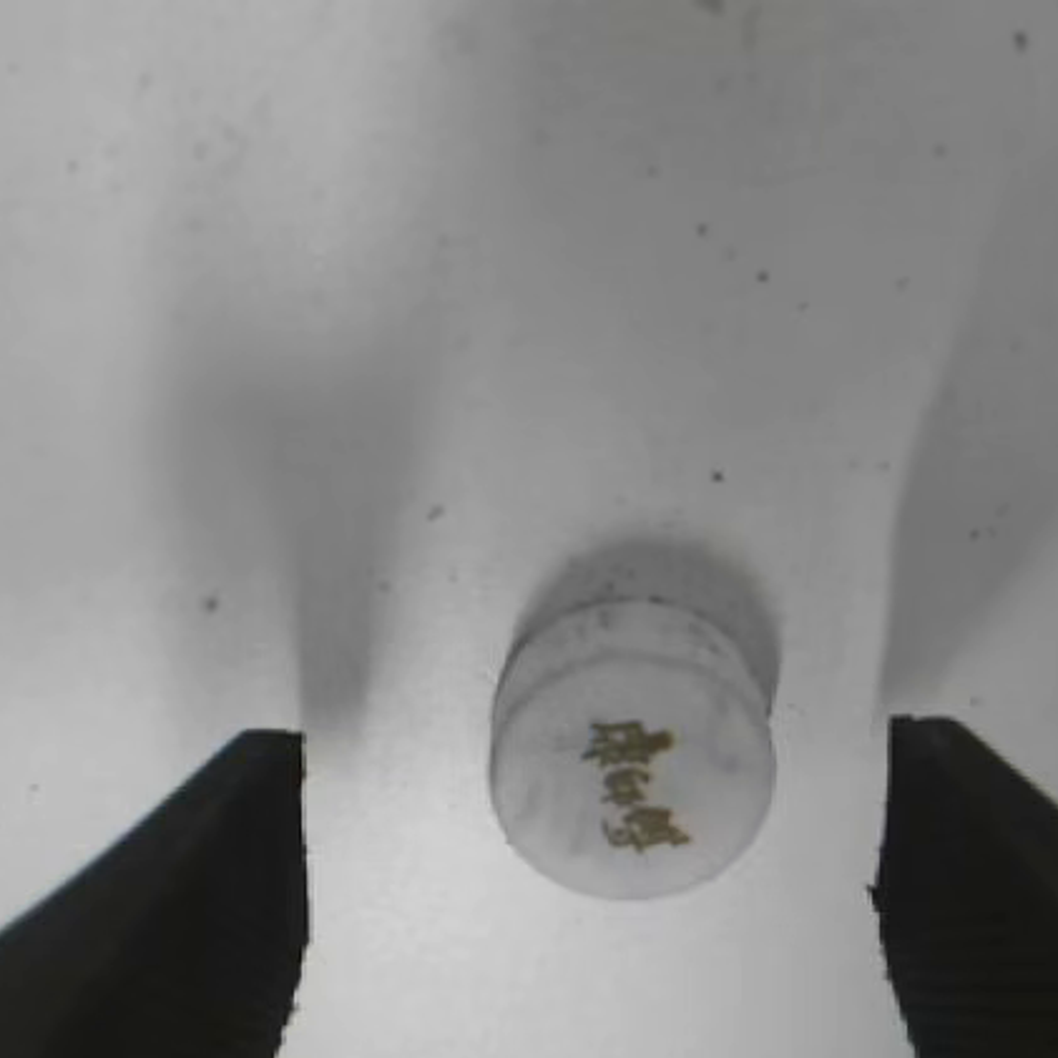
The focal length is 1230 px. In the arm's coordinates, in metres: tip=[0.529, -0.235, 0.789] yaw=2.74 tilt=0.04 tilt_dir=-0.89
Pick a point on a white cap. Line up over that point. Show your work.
White cap: at (634, 757)
Spot straight below the gripper: (602, 814)
Error right in the image ≈ 0.003 m
Error up in the image ≈ 0.006 m
Image right, in the arm's axes = (cos(yaw), sin(yaw)) = (cos(2.74), sin(2.74)) = (-0.920, 0.391)
Image up, in the arm's axes = (-sin(yaw), cos(yaw)) = (-0.391, -0.920)
Move = error right · image right + error up · image up = 0.003 · (-0.920, 0.391) + 0.006 · (-0.391, -0.920) = (-0.005, -0.004) m
New position = tip + move = (0.529, -0.235) + (-0.005, -0.004) = (0.524, -0.239) m
Distance to move = √((-0.005)² + (-0.004)²) = 0.006 m
Lined up before the move (within 0.02 m)? 0.006 < 0.02, so yes
